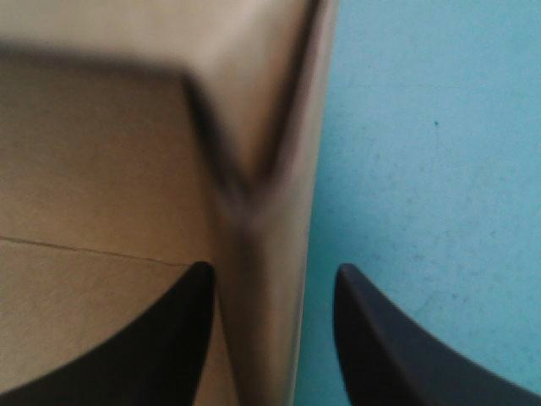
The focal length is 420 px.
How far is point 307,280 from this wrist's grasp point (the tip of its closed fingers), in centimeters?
10.9

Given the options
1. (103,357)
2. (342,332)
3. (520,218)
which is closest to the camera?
(103,357)

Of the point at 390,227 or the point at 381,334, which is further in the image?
the point at 390,227

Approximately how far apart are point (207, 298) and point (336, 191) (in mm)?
131

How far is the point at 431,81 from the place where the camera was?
222 millimetres

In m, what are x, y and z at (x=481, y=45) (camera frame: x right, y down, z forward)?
(0.110, -0.072, 0.220)

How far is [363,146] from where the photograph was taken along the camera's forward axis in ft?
0.740

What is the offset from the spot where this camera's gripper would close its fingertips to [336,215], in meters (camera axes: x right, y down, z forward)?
(0.035, -0.015, 0.104)

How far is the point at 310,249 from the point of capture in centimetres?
22.7

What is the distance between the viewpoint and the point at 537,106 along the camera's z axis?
8.51 inches

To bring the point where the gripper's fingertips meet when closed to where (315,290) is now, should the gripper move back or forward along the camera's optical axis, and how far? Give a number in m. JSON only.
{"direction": "forward", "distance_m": 0.104}

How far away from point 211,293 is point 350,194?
5.05 inches

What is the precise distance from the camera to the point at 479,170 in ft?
0.717

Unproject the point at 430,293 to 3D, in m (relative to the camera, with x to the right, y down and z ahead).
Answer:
(0.084, 0.057, 0.220)

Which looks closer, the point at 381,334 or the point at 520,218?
the point at 381,334

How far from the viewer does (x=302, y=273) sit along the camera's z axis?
0.726 feet

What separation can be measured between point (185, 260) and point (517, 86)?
19.1cm

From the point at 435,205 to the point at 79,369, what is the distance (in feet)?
0.634

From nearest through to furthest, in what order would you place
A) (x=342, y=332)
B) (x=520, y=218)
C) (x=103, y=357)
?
(x=103, y=357) → (x=342, y=332) → (x=520, y=218)

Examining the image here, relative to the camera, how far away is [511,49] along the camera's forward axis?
0.716 feet

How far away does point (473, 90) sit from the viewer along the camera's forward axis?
0.220m

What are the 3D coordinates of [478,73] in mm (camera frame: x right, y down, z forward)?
(109, -58, 220)

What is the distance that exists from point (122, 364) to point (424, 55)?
0.211m

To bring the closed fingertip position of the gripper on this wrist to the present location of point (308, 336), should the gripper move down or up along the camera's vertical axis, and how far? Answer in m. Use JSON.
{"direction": "down", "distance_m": 0.050}

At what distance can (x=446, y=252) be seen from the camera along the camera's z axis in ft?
0.719

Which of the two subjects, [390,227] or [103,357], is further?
[390,227]

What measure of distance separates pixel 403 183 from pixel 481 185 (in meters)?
0.039
